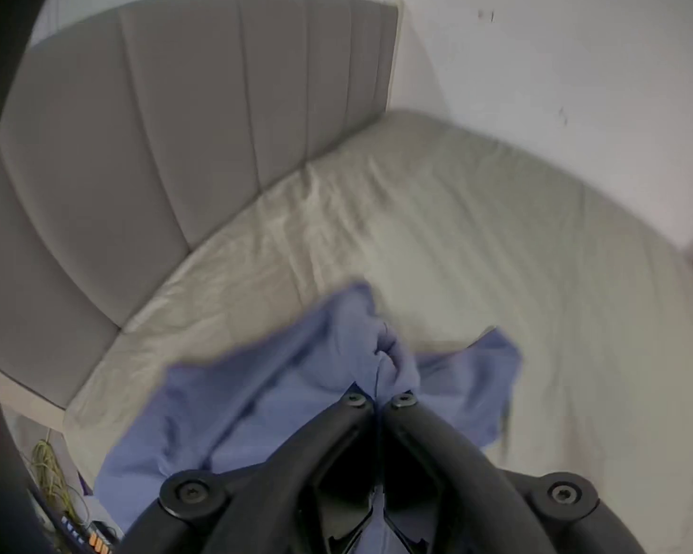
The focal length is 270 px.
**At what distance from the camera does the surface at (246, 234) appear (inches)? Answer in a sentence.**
It's 15.4 inches away.

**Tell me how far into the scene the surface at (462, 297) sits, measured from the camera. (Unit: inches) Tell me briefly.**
Looks like 13.3 inches.

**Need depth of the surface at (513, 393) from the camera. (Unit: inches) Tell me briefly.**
About 10.1 inches from the camera.

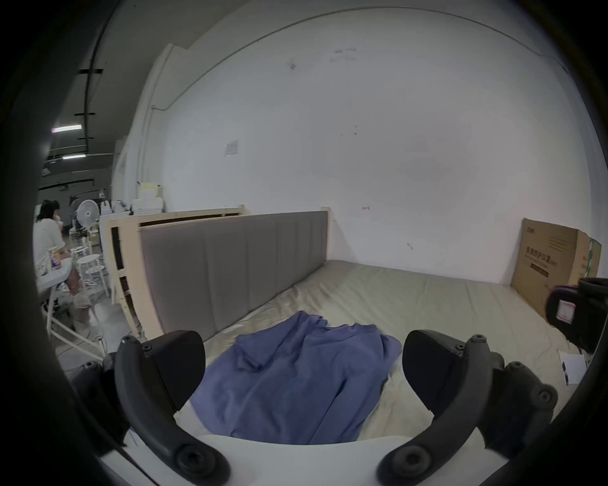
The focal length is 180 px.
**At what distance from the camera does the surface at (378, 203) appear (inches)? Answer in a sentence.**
It's 44.2 inches away.

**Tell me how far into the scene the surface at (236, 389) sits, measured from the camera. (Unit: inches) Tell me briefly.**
Looks like 11.3 inches.

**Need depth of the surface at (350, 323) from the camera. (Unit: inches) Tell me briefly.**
About 22.3 inches from the camera.

